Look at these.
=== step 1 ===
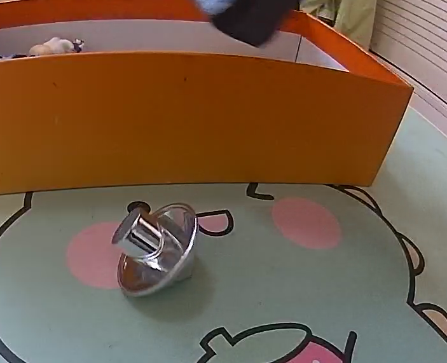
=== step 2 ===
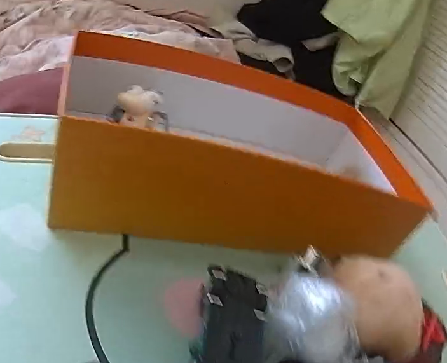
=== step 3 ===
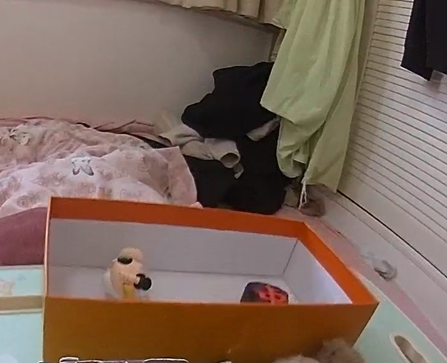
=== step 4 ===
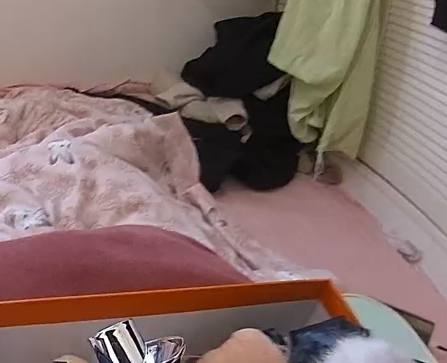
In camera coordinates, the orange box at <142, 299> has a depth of 20.9 centimeters.
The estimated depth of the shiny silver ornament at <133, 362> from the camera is 11.1 centimeters.
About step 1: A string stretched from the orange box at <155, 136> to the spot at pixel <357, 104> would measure 9.9 centimeters.
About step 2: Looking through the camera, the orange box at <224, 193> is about 19.3 centimeters away.
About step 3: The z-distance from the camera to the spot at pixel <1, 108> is 127.2 centimeters.
